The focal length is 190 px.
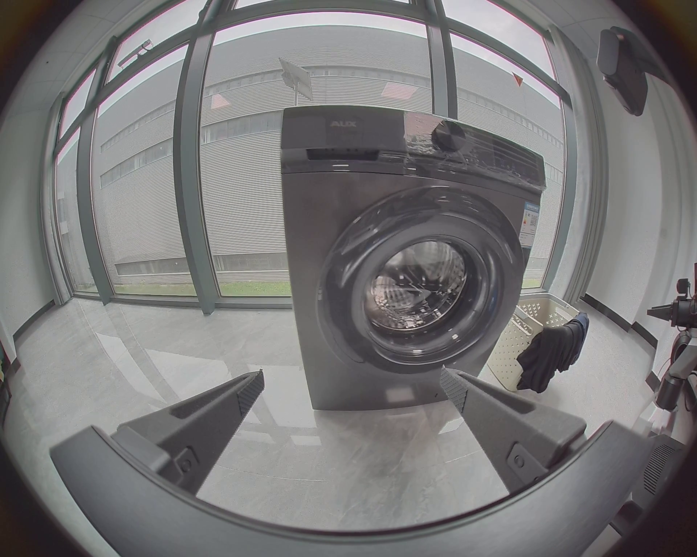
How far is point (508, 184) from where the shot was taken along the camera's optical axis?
0.954 ft

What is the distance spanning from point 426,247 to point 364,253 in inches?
5.29

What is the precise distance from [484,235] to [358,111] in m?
0.342

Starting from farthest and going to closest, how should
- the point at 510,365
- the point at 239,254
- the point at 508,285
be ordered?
the point at 239,254
the point at 510,365
the point at 508,285

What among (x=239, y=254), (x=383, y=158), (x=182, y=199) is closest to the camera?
(x=383, y=158)

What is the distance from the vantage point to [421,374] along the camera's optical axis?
504 millimetres

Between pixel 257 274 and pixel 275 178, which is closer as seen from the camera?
pixel 275 178

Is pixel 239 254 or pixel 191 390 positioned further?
pixel 239 254

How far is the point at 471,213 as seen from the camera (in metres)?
0.323

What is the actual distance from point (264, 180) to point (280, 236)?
0.340 meters

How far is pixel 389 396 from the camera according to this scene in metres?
0.547

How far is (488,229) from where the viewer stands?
0.335m

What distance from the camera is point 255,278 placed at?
1179 millimetres

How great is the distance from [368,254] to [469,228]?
0.219 meters

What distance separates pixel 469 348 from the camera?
1.502 ft

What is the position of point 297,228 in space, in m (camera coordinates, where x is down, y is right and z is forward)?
(-0.090, -0.091, 0.332)

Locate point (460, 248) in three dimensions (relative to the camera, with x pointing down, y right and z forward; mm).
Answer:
(-64, 238, 362)

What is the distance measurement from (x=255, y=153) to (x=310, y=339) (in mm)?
1046

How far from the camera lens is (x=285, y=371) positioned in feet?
2.437

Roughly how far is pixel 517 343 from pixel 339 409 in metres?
0.717

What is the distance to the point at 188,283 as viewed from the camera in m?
1.145

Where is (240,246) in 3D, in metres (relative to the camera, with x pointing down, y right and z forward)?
(-0.200, -0.678, 1.085)

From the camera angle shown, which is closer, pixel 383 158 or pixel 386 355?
pixel 383 158
